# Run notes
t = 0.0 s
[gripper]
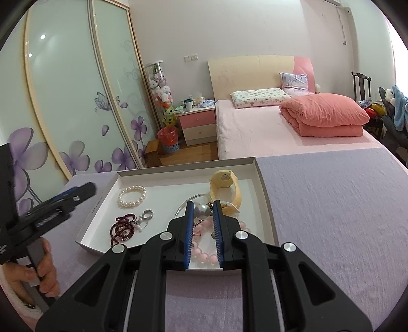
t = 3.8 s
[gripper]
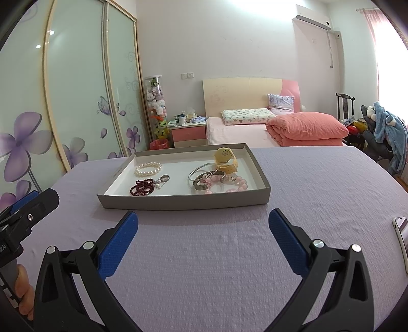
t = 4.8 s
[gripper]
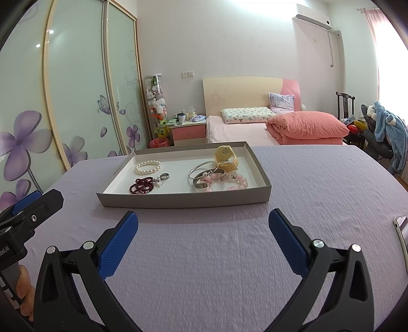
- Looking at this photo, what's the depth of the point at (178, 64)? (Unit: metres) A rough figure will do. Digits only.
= 1.9
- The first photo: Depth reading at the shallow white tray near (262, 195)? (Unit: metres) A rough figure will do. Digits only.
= 0.2
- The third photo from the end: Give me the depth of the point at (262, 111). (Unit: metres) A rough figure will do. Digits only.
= 1.4
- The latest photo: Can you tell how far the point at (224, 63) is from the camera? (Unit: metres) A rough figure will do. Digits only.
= 1.9
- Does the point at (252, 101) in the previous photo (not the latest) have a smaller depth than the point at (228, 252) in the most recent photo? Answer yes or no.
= no
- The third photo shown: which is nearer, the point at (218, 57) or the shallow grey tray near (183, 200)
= shallow grey tray near (183, 200)
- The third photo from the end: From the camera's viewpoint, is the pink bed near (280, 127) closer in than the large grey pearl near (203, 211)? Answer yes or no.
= no
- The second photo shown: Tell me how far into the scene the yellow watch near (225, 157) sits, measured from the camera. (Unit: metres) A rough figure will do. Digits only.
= 0.4
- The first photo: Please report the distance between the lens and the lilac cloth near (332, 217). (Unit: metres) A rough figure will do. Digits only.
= 0.2
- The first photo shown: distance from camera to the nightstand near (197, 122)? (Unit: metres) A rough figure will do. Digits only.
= 1.9
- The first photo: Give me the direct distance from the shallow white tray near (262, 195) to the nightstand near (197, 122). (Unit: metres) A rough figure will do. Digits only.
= 1.8
